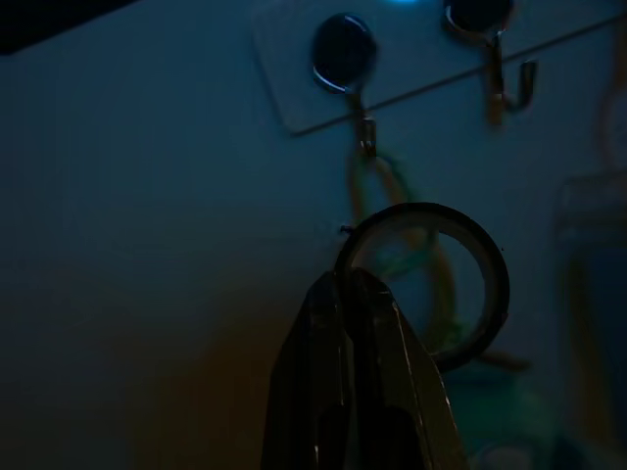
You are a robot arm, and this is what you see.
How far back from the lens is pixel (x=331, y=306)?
Somewhere near 0.088 m.
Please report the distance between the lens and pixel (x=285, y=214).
Its depth is about 0.129 m.
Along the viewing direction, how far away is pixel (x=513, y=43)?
0.123 m or so.
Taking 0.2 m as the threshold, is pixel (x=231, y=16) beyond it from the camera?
nope
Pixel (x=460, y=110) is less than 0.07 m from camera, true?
nope
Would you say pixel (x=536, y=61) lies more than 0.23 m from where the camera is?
nope
